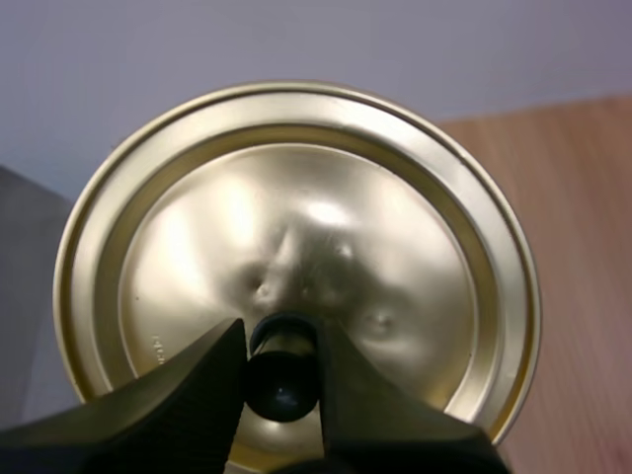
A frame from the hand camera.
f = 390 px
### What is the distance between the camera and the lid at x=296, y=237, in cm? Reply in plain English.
Seen from the camera, the lid at x=296, y=237 lies at a depth of 15.1 cm.

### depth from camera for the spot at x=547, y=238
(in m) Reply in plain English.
Along the camera's viewing axis, the spot at x=547, y=238 is 0.363 m out.

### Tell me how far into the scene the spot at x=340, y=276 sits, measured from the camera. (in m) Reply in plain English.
Looking through the camera, the spot at x=340, y=276 is about 0.151 m away.

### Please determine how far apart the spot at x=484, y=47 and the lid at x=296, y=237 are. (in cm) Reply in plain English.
The distance of the spot at x=484, y=47 from the lid at x=296, y=237 is about 27.5 cm.

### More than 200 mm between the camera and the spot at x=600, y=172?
yes

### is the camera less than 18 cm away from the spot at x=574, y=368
no

